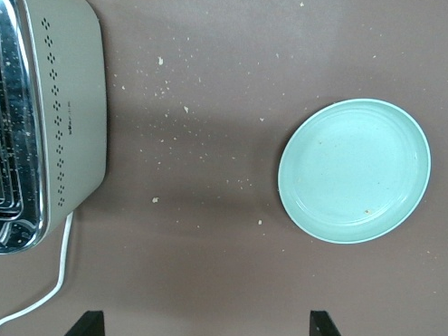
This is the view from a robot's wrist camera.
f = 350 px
Question: Would the crumb-dotted blue plate located at (x=355, y=166) be too wide to fit between fingers spread 46cm apart?
Answer: No.

Question: What 3D move in camera directions (left/right, up/down, forward/back) takes the toaster located at (x=23, y=93) to the position of the crumb-dotted blue plate located at (x=355, y=166)?
Answer: 32.9cm right, 4.4cm down, 20.7cm forward.

